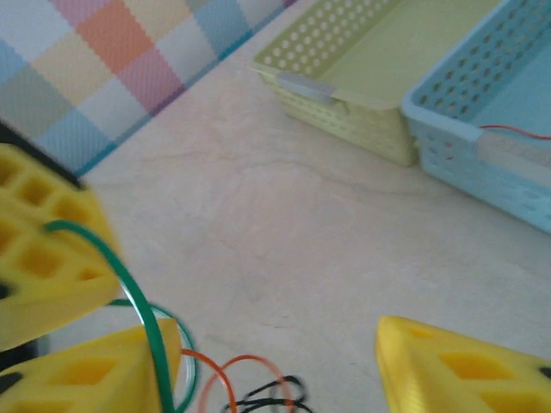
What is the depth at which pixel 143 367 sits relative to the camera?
0.071 m

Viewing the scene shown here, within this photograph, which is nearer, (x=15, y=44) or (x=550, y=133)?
(x=550, y=133)

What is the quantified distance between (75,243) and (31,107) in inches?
22.49

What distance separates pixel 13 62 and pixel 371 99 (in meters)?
0.540

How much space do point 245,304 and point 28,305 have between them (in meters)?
0.225

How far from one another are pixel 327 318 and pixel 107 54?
554mm

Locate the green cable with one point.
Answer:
(148, 323)

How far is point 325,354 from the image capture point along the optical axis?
0.819 feet

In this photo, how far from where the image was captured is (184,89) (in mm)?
661

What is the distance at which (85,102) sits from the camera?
580 mm

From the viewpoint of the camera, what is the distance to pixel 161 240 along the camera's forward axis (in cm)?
39.9

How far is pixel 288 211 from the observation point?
343mm

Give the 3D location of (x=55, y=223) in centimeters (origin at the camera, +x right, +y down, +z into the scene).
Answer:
(-6.6, 0.5, 10.2)

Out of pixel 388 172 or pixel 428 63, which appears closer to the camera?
pixel 388 172

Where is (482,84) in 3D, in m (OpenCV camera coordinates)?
(0.181, -0.105, 0.287)

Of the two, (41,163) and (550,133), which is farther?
(550,133)

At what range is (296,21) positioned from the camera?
0.394 m

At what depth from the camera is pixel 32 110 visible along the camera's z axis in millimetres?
546
